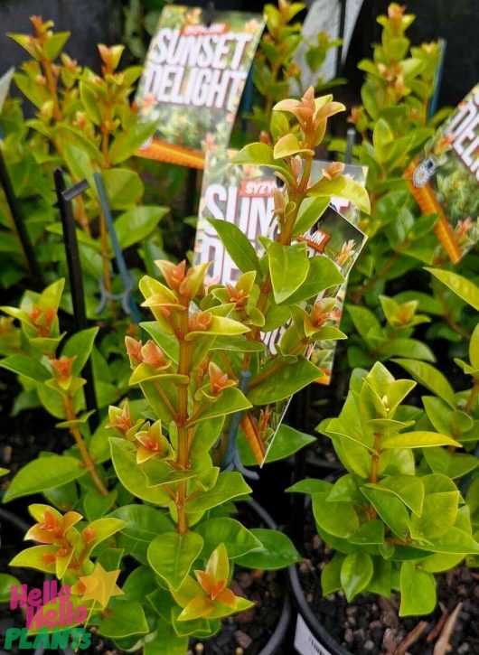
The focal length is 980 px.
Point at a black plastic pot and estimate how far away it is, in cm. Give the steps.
Pixel: (286, 609)
Opposite edges: (255, 500), (277, 650)
Span in the image = √((277 - 255)² + (650 - 500)²) = 152 px
Physical span ≈ 8.3 cm
Depth = focal length × physical span / span in the image = 980 × 8.3 / 152 = 53.5 cm
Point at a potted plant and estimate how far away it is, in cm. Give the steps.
Pixel: (200, 418)
Opposite edges: (114, 640), (326, 98)
Span in the image = √((326 - 114)² + (640 - 98)²) = 582 px
Physical span ≈ 27.0 cm
Depth = focal length × physical span / span in the image = 980 × 27.0 / 582 = 45.5 cm
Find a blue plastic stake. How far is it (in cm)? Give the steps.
Pixel: (118, 257)
Opposite edges: (98, 173), (133, 321)
Span in the image = √((133 - 98)² + (321 - 173)²) = 152 px
Physical span ≈ 9.2 cm
Depth = focal length × physical span / span in the image = 980 × 9.2 / 152 = 59.3 cm
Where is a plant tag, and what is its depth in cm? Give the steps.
Pixel: (195, 80)
Opposite edges: (168, 160), (219, 12)
Span in the image = √((219 - 168)² + (160 - 12)²) = 157 px
Physical span ≈ 10.8 cm
Depth = focal length × physical span / span in the image = 980 × 10.8 / 157 = 67.4 cm
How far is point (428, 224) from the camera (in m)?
0.626
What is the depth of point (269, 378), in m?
0.477
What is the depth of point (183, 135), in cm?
67.6
